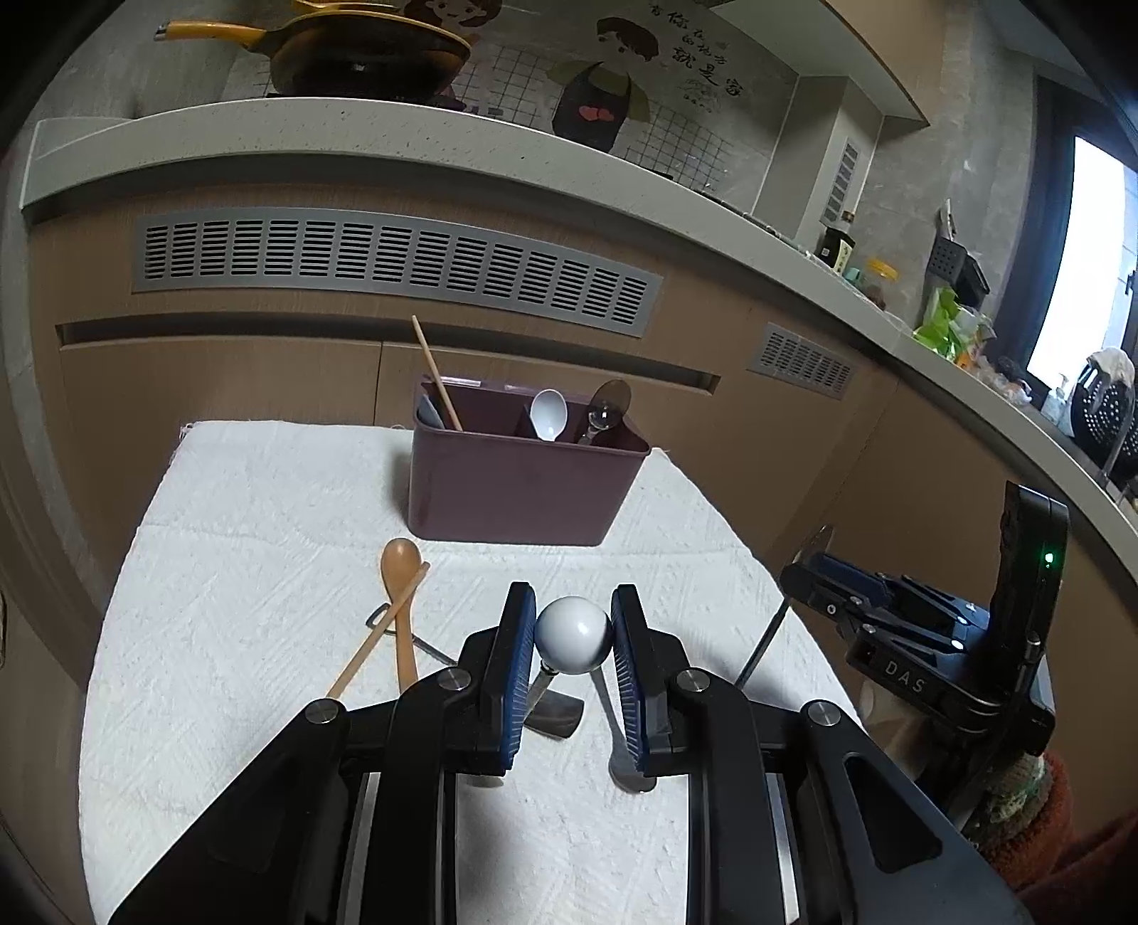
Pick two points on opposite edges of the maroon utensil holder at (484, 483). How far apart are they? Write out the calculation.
True span ~ 18.0 cm
Edge pixels: (411, 457), (637, 471)
Apparent span = sqrt((637 - 411)**2 + (471 - 457)**2) = 226 px
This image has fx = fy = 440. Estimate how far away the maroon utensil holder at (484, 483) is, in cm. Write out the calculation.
Depth = focal length * true span / apparent span = 440 * 18.0 / 226 = 35.0 cm
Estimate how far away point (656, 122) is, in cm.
78.4
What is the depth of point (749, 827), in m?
0.040
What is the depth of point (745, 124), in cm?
82.3
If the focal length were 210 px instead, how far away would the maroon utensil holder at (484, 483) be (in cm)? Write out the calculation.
Depth = focal length * true span / apparent span = 210 * 18.0 / 226 = 16.7 cm
